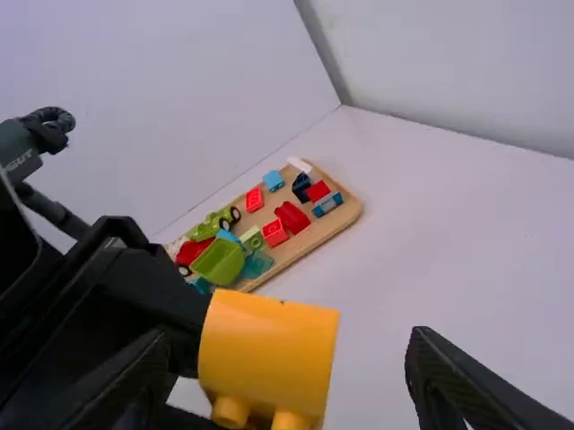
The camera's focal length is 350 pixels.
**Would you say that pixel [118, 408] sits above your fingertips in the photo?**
No.

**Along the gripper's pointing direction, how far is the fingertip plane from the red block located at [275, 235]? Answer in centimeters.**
37.9 centimeters.

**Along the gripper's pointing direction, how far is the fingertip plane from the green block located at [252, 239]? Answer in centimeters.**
38.7 centimeters.

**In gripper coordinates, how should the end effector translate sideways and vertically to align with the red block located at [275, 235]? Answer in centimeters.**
2.0 centimeters left / 17.1 centimeters down.

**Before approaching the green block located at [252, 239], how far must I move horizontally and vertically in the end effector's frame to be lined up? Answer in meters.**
0.055 meters left / 0.183 meters down.

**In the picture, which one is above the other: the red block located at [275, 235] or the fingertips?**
The red block located at [275, 235].

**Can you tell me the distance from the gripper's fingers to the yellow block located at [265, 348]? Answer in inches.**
0.6 inches.

